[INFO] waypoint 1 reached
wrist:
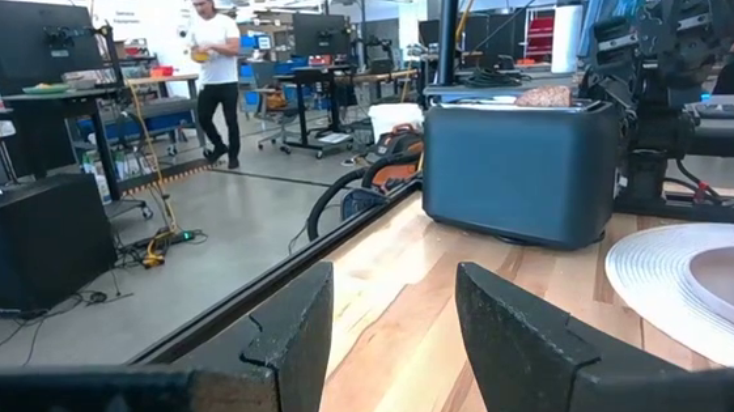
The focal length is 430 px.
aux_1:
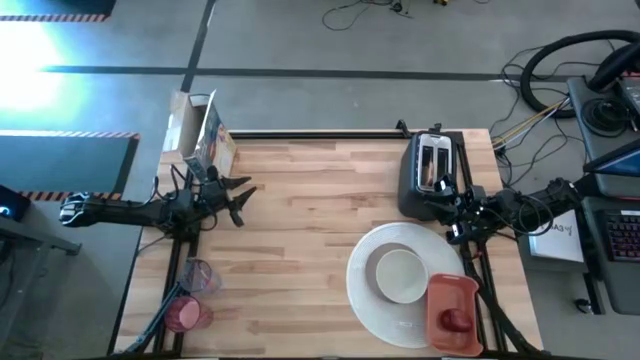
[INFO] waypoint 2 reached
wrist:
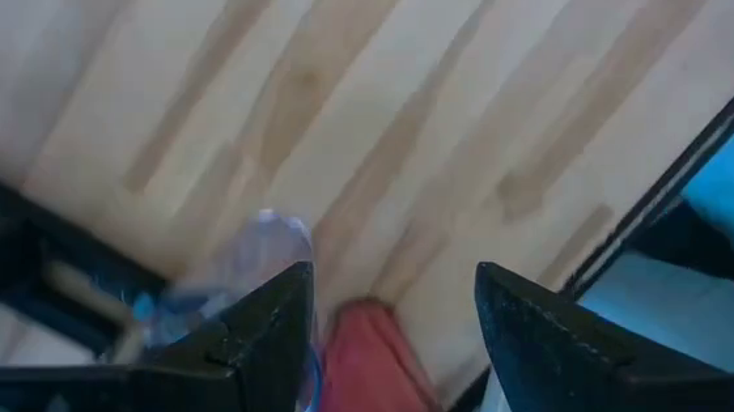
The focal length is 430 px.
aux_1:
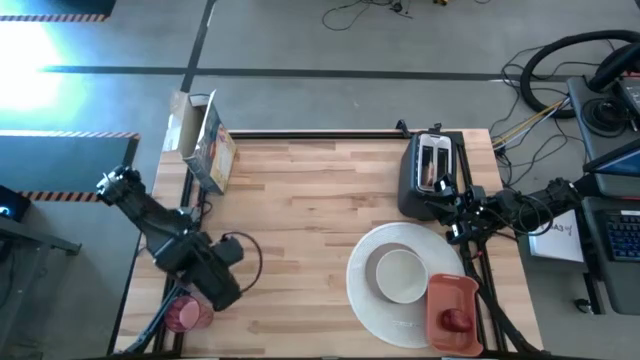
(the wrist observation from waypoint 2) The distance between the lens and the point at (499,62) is 28.8 centimetres.
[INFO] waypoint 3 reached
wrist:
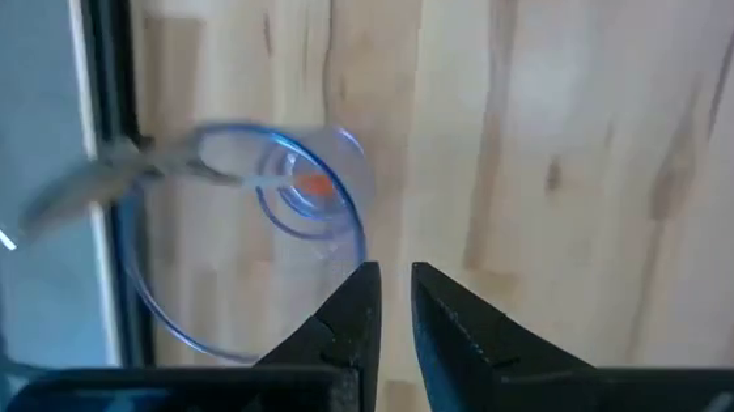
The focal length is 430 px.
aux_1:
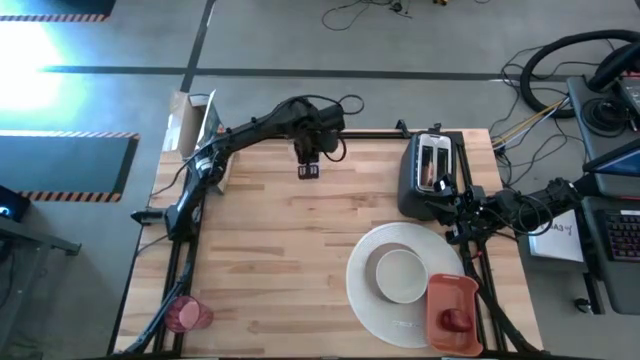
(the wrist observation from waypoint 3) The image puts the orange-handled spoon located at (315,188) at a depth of 28.3 centimetres.
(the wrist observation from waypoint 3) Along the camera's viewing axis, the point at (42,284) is 32.6 centimetres out.
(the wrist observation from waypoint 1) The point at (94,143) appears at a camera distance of 371.0 centimetres.
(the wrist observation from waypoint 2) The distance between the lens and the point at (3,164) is 28.9 centimetres.
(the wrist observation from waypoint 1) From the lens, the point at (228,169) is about 482.8 centimetres away.
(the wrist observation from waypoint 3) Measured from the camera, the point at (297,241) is 29.6 centimetres away.
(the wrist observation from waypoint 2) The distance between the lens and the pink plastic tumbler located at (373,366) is 24.7 centimetres.
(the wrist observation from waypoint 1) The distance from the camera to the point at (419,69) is 547.5 centimetres.
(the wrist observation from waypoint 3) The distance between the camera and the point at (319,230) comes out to 29.2 centimetres.
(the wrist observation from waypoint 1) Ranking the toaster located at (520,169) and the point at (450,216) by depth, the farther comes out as the point at (450,216).
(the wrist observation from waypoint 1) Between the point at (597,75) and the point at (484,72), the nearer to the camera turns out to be the point at (597,75).
